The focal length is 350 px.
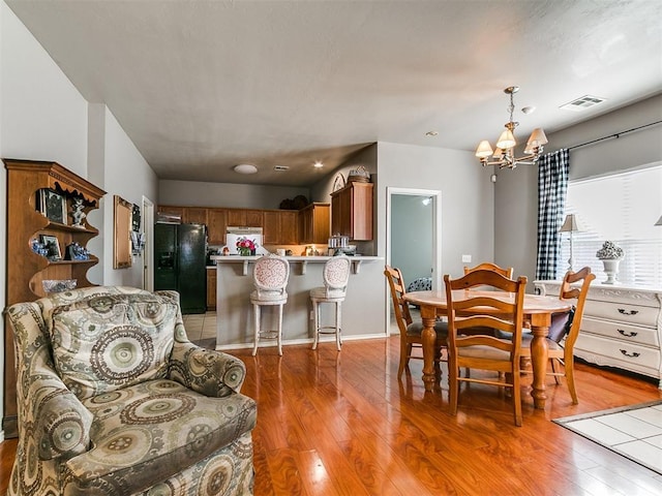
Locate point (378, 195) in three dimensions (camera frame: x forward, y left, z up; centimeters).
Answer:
(476, -64, 71)

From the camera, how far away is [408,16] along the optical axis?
7.27 ft

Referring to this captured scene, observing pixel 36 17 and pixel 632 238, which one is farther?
pixel 632 238

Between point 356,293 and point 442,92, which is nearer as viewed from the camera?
point 442,92

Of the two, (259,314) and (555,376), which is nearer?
(555,376)

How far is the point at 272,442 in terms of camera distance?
2.08m

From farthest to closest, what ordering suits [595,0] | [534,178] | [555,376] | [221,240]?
[221,240] > [534,178] > [555,376] > [595,0]

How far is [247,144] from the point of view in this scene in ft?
16.1

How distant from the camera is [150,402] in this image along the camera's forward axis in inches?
58.9

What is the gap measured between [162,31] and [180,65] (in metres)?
0.44

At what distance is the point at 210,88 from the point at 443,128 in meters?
2.69

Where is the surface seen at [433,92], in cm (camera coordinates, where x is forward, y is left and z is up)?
(329, -96, 145)

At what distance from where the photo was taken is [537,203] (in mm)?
4629

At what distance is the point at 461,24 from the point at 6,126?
2.93 meters

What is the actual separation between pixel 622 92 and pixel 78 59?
4.71m

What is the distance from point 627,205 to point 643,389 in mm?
1847

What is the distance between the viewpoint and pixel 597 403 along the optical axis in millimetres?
2619

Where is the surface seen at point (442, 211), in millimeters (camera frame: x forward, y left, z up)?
(5156, -1626, 537)

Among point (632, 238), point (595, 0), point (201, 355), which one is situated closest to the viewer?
point (201, 355)

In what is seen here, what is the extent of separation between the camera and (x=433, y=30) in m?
2.36

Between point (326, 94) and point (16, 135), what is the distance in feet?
7.79

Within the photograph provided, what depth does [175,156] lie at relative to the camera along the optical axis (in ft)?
18.3

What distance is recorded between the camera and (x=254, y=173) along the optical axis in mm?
6621
